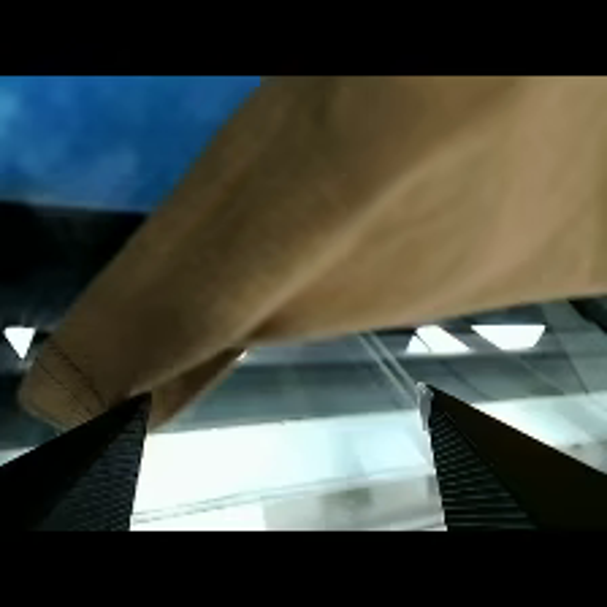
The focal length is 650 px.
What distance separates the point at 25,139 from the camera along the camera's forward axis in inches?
5.47

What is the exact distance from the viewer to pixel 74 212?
0.153 metres

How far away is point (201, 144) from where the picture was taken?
15.5cm

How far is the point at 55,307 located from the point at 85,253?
0.017m

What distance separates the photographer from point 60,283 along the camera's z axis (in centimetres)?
16.3

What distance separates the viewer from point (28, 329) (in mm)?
167

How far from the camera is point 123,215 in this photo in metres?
0.158

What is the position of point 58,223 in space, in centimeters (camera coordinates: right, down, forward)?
(-5.3, -2.1, 15.3)

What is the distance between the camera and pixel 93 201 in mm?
153

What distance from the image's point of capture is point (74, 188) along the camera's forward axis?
150mm

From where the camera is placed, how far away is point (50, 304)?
0.165 metres

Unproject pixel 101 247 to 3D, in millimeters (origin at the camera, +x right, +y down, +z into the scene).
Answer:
(-45, -16, 161)

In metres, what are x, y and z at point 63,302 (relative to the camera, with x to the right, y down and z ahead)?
(-0.056, -0.003, 0.166)
